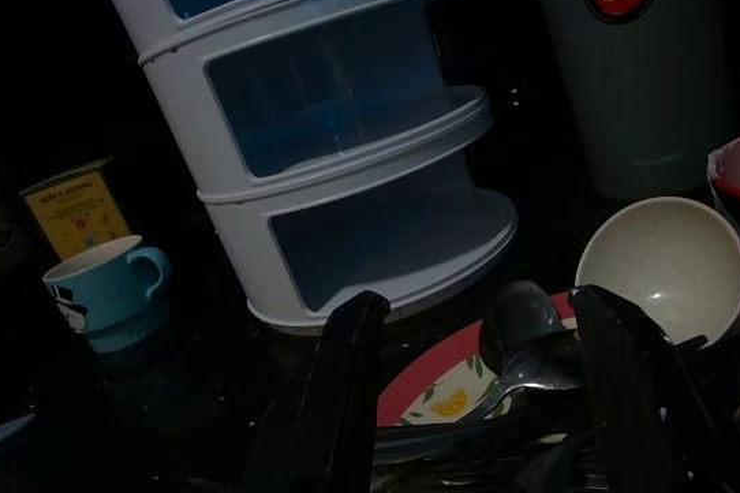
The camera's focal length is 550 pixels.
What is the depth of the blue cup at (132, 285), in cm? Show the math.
Physical span ≈ 9.7 cm
Endpoints: (66, 319), (169, 267)
Span in pixels = √((169 - 66)² + (319 - 267)²) = 115 px
Distance from the camera = focal length × physical span / span in pixels = 550 × 9.7 / 115 = 46.4 cm
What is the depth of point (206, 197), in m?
0.382
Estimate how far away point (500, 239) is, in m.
0.413
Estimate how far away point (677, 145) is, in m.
0.415
